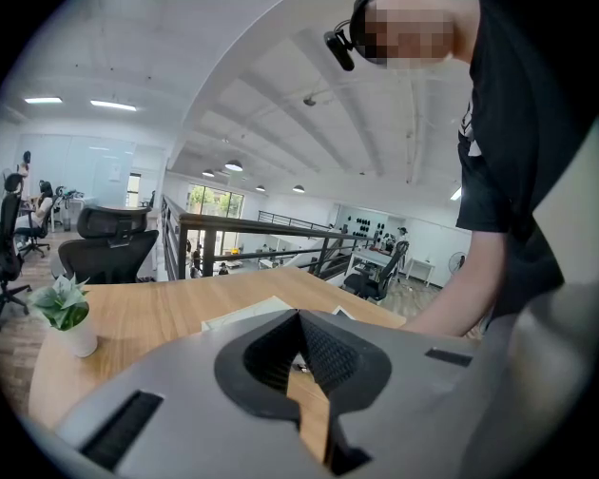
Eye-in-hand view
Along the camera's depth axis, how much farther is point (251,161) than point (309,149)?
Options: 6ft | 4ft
4ft
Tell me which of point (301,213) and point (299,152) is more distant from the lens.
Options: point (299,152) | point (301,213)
point (301,213)
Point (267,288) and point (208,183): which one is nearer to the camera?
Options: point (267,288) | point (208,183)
point (267,288)
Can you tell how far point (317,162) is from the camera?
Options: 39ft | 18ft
18ft
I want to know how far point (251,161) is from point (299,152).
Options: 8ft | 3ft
8ft
